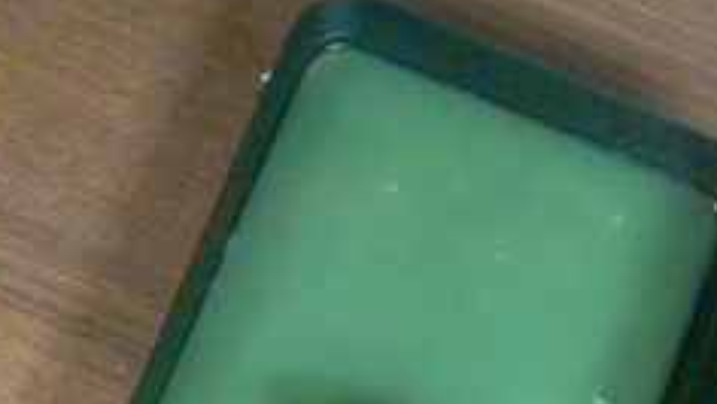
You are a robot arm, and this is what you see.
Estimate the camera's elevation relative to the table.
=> The camera is at 37.7cm.
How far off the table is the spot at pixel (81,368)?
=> Its height is 0.0cm.
